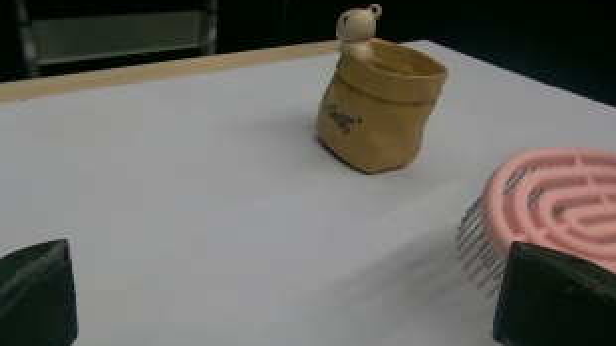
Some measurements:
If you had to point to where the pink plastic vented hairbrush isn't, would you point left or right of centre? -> Left.
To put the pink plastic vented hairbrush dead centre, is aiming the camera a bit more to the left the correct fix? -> No.
